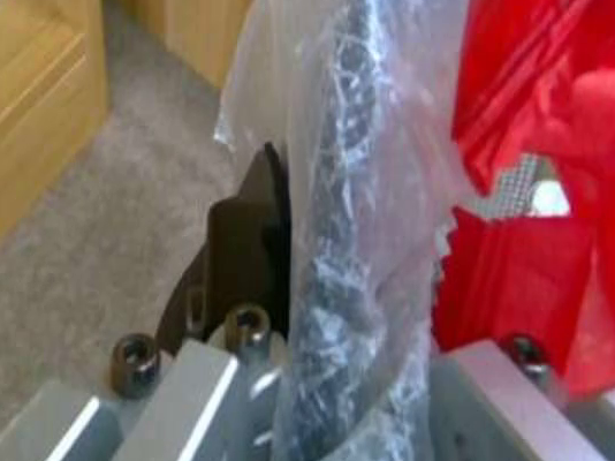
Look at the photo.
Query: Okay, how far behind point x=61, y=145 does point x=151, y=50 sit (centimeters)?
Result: 9.3
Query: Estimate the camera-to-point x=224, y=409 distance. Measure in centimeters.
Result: 8.4
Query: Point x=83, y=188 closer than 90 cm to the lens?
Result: Yes
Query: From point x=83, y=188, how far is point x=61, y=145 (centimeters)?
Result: 3.3
